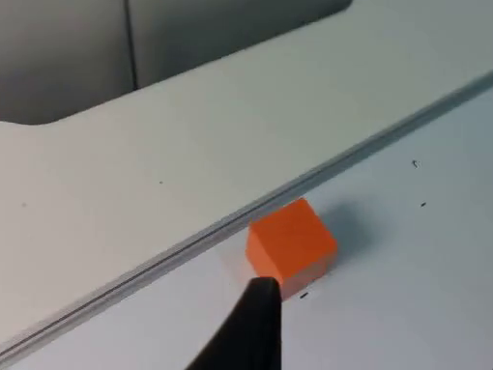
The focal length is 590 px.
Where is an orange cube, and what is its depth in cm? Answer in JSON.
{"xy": [290, 244], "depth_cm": 42.7}
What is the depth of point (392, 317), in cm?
46.4
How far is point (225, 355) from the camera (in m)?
0.081
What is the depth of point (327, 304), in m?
0.463
